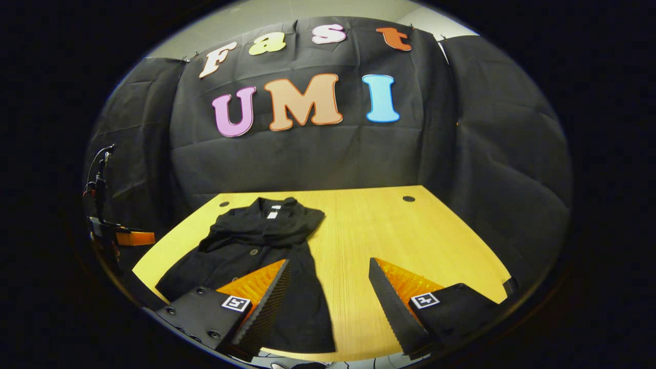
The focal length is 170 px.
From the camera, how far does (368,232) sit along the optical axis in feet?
1.494

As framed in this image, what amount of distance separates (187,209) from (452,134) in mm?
1839

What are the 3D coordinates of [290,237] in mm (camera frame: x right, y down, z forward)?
(-83, 101, 403)

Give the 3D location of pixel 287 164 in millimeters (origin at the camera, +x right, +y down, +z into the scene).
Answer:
(-186, -211, 826)

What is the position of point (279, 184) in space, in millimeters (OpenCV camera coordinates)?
(-240, -102, 879)

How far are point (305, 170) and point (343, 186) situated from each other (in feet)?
0.696

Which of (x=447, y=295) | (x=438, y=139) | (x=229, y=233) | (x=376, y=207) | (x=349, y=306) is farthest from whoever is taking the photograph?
(x=438, y=139)

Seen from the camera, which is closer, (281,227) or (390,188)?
(281,227)

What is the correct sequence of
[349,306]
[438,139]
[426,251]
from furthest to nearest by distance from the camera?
1. [438,139]
2. [426,251]
3. [349,306]

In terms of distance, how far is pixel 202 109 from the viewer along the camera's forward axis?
25.54 inches

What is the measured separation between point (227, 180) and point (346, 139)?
2.329ft

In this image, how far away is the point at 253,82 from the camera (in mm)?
604

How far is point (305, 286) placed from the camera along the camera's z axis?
0.941 feet

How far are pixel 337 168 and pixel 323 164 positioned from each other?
0.242 feet

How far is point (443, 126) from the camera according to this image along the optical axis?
2.161 feet

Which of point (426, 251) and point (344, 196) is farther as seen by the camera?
point (344, 196)

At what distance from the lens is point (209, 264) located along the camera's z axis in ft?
1.012

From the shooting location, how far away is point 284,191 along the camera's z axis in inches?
35.59

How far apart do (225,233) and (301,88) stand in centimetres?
75.9

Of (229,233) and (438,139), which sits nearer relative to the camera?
(229,233)

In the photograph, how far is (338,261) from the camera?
14.16 inches

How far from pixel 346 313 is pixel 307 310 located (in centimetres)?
6.8

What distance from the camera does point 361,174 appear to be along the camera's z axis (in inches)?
32.81
